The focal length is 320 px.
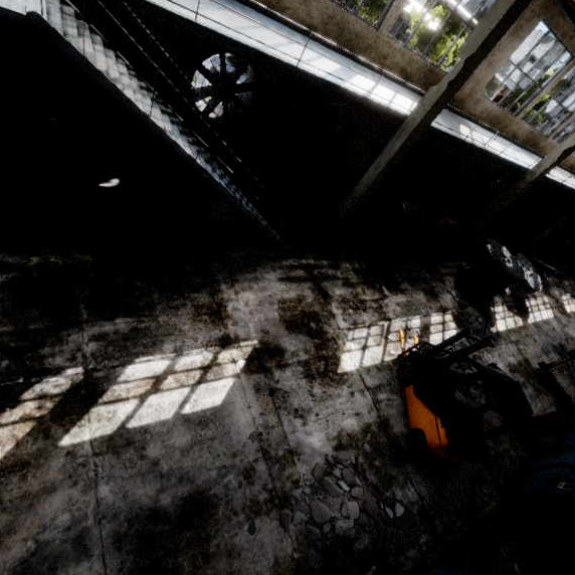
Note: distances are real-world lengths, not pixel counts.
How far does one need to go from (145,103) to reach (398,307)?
9.01 meters

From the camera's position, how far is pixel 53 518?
4299mm

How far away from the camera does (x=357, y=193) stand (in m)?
11.1

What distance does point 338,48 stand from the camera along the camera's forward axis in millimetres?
9835

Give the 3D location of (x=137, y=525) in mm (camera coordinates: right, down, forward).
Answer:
(-2221, 3529, 4630)

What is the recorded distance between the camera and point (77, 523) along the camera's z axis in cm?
437

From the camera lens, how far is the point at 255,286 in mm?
8477

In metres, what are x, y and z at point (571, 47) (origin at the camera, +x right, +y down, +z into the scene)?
(11.24, -9.43, 13.04)

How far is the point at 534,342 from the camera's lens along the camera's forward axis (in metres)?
14.1

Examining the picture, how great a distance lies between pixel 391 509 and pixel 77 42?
31.1ft

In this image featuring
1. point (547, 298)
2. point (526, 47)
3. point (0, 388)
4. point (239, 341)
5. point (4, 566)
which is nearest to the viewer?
point (4, 566)

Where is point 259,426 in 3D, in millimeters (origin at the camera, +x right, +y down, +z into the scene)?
(-551, 2805, 6326)

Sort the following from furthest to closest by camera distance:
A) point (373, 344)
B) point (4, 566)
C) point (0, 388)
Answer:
point (373, 344)
point (0, 388)
point (4, 566)

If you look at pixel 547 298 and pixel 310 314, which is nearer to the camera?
pixel 310 314

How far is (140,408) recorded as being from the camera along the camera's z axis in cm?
557

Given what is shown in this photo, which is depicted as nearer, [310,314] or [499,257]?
[310,314]

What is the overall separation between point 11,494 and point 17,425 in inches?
35.8

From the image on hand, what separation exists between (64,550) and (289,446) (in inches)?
147

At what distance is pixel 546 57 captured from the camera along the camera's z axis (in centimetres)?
5438

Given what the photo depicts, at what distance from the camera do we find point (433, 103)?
8819 mm

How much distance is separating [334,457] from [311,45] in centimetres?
1037

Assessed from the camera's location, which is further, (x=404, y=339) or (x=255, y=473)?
(x=404, y=339)

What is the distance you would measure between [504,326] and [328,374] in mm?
10144
